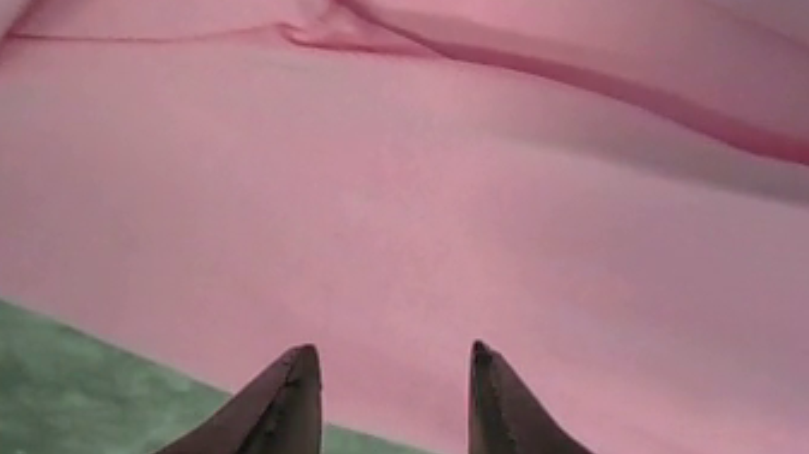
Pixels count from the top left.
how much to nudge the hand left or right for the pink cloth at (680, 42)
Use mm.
right: 52 mm
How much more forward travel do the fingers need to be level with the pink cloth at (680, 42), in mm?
61 mm
